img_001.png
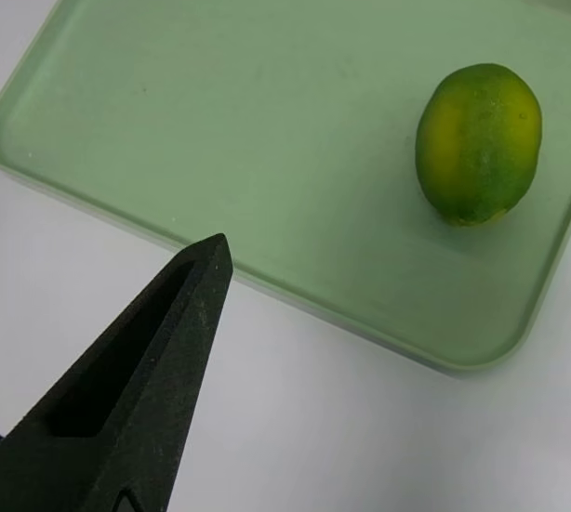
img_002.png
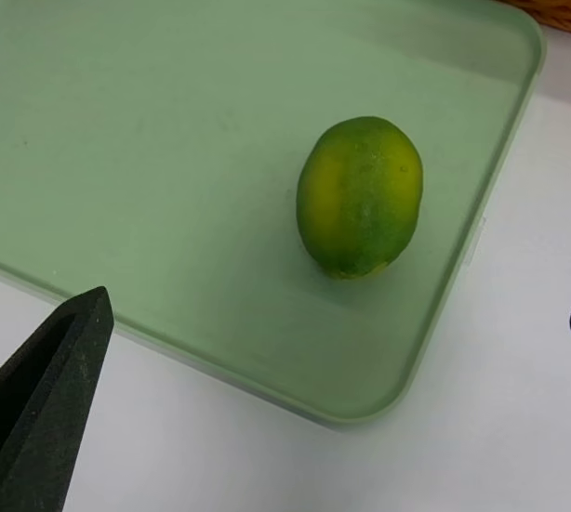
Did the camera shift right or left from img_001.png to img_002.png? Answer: Right
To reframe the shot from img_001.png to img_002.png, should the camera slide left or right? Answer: Right
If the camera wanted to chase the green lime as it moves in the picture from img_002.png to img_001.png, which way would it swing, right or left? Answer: Right
